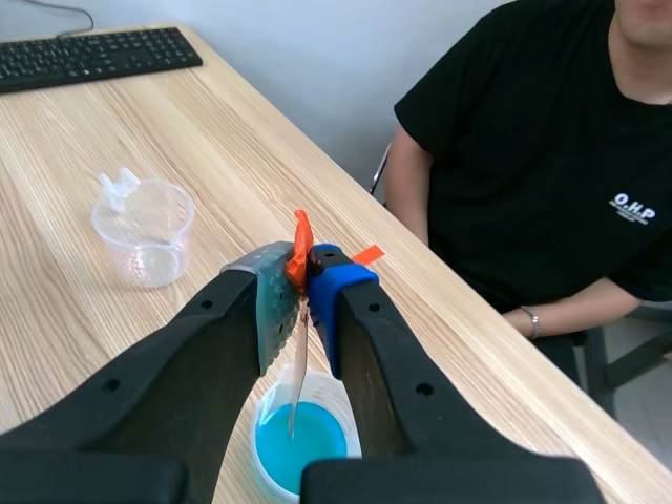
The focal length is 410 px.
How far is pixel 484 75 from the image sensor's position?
623mm

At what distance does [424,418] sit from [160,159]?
0.602 metres

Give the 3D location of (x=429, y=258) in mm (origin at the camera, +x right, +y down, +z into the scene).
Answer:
(120, 13, 564)

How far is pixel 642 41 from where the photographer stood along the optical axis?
1.594ft

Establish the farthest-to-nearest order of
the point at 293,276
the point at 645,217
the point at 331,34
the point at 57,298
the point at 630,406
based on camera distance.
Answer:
the point at 630,406 → the point at 331,34 → the point at 645,217 → the point at 57,298 → the point at 293,276

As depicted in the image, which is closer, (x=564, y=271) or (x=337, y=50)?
(x=564, y=271)

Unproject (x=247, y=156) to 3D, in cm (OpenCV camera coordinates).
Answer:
(-14.3, -13.9, 61.7)

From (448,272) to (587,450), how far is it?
251mm

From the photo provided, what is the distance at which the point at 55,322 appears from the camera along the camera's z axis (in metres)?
0.403

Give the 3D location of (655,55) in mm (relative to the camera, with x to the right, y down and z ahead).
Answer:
(382, -237, 495)

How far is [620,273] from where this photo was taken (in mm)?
647

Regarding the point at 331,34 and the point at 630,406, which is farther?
the point at 630,406

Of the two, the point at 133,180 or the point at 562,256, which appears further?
the point at 562,256

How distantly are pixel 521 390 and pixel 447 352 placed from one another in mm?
92

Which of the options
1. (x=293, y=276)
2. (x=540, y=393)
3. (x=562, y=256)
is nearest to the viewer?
(x=293, y=276)

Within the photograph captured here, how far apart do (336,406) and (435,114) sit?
0.519 meters

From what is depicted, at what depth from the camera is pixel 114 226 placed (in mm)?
430

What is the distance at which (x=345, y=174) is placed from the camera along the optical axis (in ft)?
2.098

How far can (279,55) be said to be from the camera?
2.835 feet

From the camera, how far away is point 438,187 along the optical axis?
73.4 cm

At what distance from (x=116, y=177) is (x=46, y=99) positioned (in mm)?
202

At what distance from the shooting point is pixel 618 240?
0.608 metres

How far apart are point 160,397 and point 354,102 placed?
946 mm
